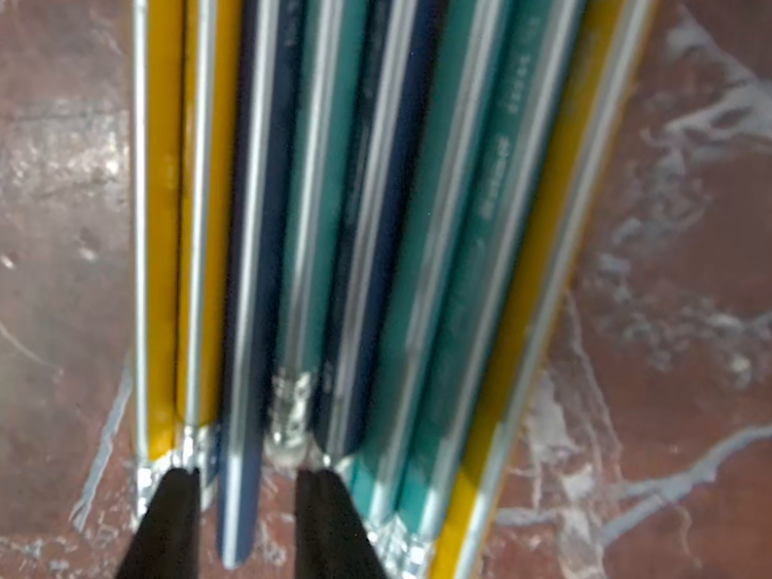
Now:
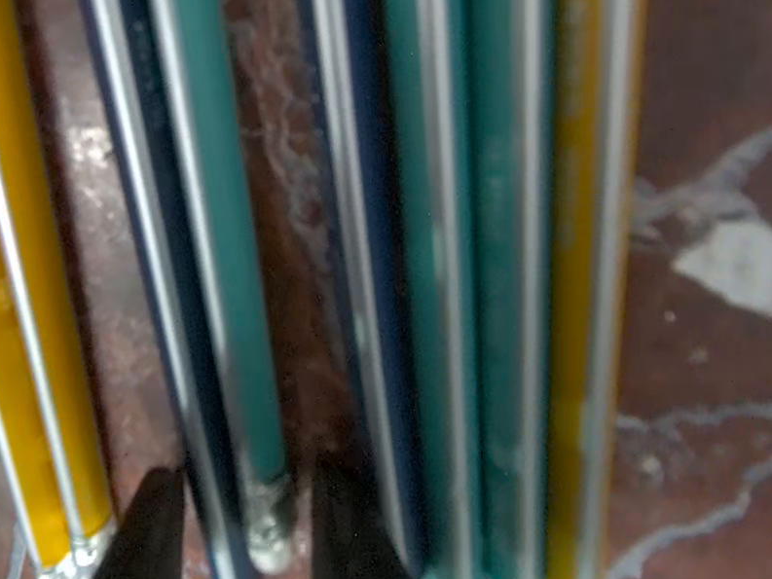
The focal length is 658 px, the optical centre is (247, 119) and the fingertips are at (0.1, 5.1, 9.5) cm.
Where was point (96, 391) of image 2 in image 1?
[225, 285]
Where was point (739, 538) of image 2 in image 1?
out of view
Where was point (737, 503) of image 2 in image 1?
out of view
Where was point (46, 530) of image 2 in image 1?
[156, 423]
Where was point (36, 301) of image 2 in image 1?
[205, 181]
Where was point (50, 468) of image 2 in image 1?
[175, 358]
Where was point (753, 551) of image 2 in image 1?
out of view
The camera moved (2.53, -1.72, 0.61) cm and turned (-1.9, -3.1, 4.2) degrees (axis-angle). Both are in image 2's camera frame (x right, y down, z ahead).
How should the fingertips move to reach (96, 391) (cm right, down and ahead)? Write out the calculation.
In image 1: (225, 285)
Lens distortion: small
Corrected for the turn = (225, 285) rotated by (1.9, 3.1, -4.2) degrees = (272, 262)
Shift in x = 272 - 96 = 176 px
Pixels from centre = 272 - 247 = 25 px
Depth = (focal length × move right - pixels from centre × move ahead) / shift = (658 × 2.53 - 25 × 0.61) / 176 = (1664.74 - 15.25) / 176 = 1649.49 / 176 = 9.4 cm
Right of the camera ≈ -2.1 cm
Down from the camera ≈ 3.6 cm
Offset = (right, down, depth) - fingertips = (-2.1, 3.6, 9.4) - (0.1, 5.1, 9.5) = (-2.2, -1.5, -0.1) cm
Would the fingertips close on that exact spot? maybe
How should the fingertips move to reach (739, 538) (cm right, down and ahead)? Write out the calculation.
In image 1: out of view, so can't triangulate
Depth ≈ 8.6 cm
Right of the camera ≈ 6.5 cm
Down from the camera ≈ 5.1 cm
Offset = (right, down, depth) - fingertips = (6.5, 5.1, 8.6) - (0.1, 5.1, 9.5) = (6.4, 0.0, -0.9) cm
Would the fingertips close on that exact spot? no
